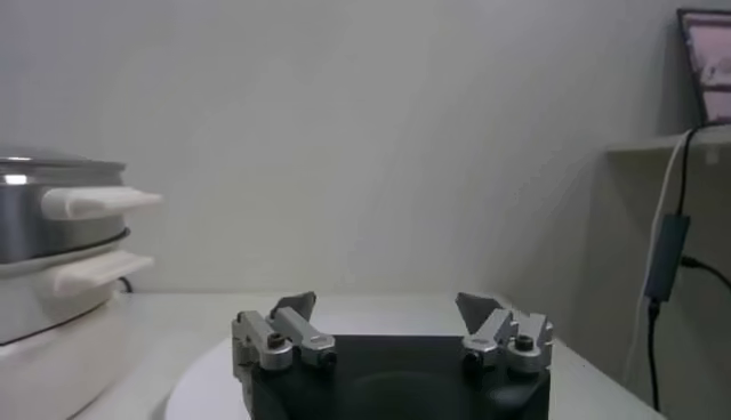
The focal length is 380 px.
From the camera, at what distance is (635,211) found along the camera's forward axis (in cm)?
72.5

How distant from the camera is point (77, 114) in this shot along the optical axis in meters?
0.607

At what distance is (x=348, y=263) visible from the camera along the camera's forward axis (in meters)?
0.675

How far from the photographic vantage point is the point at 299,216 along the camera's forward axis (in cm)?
65.7

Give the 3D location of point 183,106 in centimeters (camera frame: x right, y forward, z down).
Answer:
(-31.2, 62.2, -17.5)

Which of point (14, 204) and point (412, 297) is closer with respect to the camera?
point (14, 204)

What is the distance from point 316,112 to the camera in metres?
0.642

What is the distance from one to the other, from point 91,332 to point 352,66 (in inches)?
20.47

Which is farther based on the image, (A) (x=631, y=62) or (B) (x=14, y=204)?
(A) (x=631, y=62)

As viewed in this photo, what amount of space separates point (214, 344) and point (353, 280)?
10.82 inches

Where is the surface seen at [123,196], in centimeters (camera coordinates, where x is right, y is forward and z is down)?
(-20.6, 31.1, -1.2)

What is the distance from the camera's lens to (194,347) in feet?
1.481

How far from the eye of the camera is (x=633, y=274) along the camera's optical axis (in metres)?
0.740

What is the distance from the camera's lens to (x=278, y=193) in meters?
0.649

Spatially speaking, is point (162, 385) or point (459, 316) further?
point (459, 316)

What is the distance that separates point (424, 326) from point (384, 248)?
18.3 centimetres

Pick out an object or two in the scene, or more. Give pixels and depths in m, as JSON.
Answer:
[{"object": "steamer", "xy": [46, 228], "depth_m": 0.276}]

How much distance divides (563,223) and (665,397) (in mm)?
424
